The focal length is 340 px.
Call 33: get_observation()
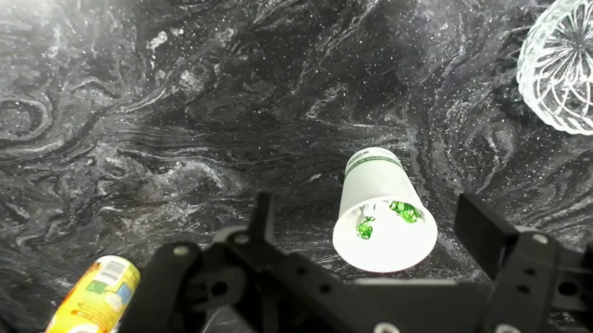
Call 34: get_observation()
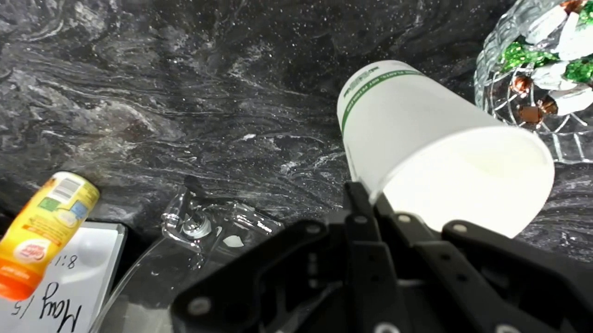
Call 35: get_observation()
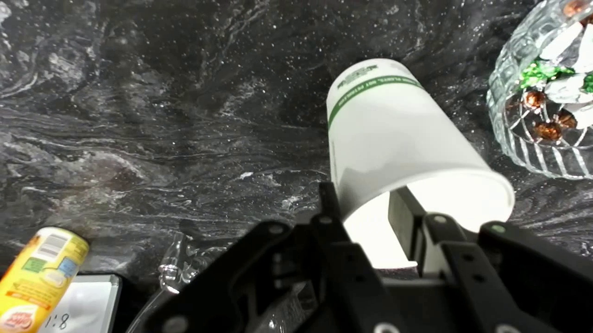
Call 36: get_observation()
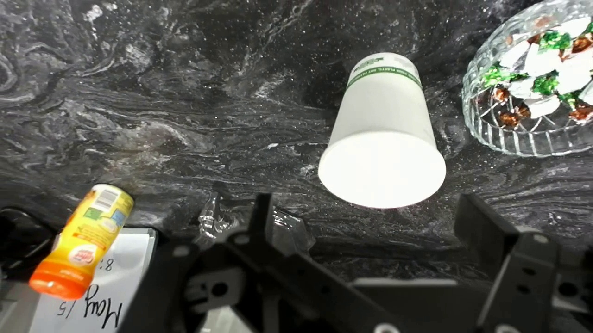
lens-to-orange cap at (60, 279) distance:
48.7 cm
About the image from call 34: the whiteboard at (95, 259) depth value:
63.2 cm
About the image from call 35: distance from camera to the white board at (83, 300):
60.0 cm
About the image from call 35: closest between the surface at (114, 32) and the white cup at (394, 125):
the white cup at (394, 125)
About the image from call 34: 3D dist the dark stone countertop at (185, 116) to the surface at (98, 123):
12.8 cm
